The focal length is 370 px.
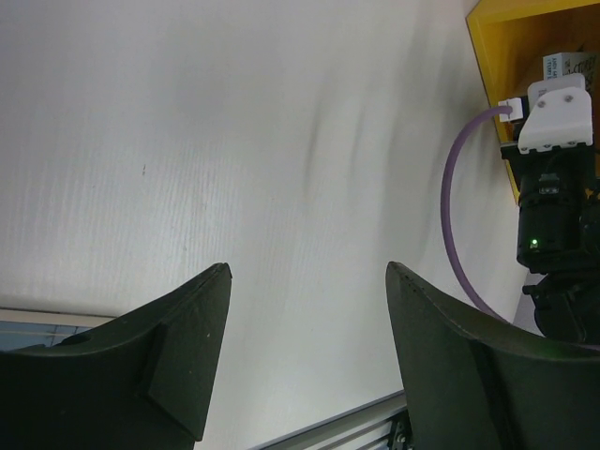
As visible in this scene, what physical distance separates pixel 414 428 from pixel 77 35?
0.262m

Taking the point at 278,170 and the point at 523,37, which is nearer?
the point at 278,170

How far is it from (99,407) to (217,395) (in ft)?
1.009

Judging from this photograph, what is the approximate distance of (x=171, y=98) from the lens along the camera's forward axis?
252mm

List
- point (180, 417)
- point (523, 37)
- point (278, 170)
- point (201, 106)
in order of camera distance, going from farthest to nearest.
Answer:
1. point (523, 37)
2. point (278, 170)
3. point (201, 106)
4. point (180, 417)

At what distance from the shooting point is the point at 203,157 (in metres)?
0.276

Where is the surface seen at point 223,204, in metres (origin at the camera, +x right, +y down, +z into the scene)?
(-0.065, -0.017, 0.296)

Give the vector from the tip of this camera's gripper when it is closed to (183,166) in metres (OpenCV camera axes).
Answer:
(-0.090, -0.063, 0.119)

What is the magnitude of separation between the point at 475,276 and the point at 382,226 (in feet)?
0.889

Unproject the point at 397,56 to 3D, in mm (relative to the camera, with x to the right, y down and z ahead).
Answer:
(94, -173, 373)

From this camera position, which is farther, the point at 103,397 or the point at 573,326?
the point at 573,326

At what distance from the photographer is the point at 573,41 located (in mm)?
531

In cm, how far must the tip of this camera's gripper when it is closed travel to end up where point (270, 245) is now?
18.6

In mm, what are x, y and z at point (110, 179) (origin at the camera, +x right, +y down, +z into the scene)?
(-129, -31, 241)

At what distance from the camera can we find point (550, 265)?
339 mm

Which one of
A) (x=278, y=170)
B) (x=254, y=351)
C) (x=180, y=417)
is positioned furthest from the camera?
(x=254, y=351)

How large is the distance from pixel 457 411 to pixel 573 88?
0.348m

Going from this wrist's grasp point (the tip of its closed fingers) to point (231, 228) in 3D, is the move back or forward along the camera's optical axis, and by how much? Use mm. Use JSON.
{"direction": "forward", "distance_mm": 155}

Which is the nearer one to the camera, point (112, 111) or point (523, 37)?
point (112, 111)

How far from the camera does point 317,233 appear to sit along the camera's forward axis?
1.194 feet

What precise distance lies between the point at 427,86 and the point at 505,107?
10.5 centimetres

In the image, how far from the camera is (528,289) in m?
0.359

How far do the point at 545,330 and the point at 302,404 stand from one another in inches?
10.31

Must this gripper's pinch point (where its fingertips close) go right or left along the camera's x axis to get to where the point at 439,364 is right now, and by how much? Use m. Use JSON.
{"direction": "right", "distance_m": 0.031}

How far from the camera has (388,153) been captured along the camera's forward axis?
400mm

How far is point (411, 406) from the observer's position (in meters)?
0.113

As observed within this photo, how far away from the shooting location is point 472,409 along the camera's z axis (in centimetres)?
6.9
